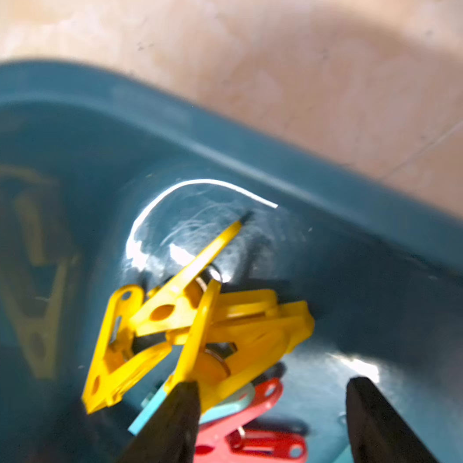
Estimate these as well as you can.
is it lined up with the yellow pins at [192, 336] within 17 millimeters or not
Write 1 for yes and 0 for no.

0

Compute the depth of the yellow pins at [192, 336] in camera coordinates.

Around 94 millimeters

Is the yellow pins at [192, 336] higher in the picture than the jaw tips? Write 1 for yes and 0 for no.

1

